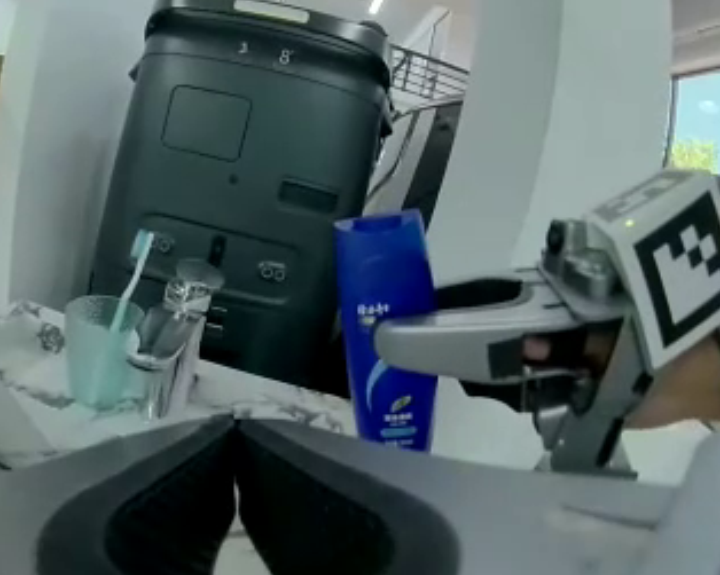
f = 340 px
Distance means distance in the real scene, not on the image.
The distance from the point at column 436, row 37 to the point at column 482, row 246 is 6.17 metres.
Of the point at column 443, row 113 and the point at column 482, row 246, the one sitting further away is the point at column 443, row 113.
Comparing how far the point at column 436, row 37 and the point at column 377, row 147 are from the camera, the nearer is the point at column 377, row 147.
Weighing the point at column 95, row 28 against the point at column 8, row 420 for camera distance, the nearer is the point at column 8, row 420.
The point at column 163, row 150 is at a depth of 0.53 metres.
